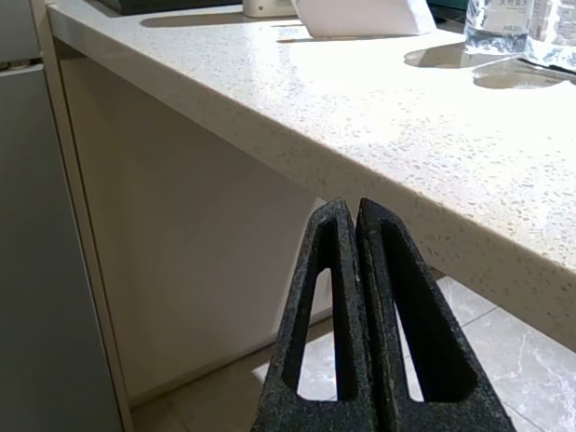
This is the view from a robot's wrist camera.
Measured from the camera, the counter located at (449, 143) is 16.2 inches away.
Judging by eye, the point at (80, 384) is 40.4 inches from the camera.
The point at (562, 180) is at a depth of 14.2 inches.
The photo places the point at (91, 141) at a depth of 37.4 inches.
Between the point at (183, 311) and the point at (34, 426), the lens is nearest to the point at (34, 426).
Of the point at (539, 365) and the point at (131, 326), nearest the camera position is the point at (131, 326).
